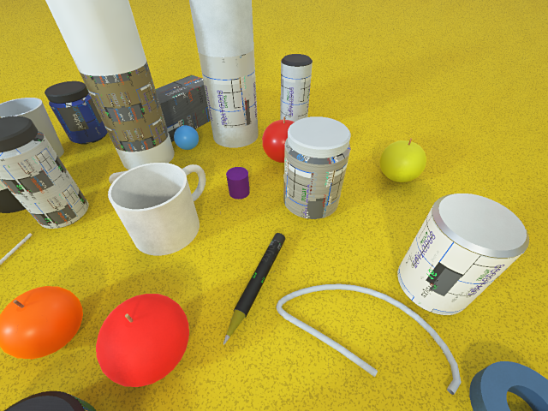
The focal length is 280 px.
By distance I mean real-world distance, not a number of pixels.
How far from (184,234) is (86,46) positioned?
0.254 meters

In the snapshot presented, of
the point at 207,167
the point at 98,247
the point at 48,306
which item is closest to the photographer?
the point at 48,306

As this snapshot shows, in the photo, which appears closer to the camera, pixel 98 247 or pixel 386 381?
pixel 386 381

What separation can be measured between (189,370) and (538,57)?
1.256m

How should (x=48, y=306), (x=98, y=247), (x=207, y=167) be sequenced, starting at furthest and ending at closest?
(x=207, y=167) → (x=98, y=247) → (x=48, y=306)

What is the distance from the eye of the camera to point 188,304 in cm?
30.1

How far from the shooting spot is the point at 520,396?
24.0 centimetres

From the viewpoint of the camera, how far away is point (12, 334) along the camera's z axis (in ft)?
0.751

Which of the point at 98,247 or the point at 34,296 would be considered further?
the point at 98,247

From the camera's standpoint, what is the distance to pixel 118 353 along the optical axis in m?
0.209

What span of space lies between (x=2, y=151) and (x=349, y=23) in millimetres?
1320

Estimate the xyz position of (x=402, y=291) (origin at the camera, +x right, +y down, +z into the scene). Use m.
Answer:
(0.143, 0.096, 0.310)

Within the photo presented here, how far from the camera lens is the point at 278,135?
435 mm

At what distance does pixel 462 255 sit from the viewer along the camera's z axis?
0.227m

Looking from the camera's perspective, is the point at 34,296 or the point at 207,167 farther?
the point at 207,167

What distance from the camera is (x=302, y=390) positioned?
0.800 ft

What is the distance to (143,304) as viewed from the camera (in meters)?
0.232

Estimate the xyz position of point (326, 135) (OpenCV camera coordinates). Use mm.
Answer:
(61, -81, 323)

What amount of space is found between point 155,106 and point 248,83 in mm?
150

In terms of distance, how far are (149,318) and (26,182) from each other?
0.778 ft

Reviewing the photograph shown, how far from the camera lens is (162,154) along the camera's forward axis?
46.6 cm

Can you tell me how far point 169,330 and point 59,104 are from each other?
46.1 cm

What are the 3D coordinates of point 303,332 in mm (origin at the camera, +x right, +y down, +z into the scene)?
(30, 127, 279)
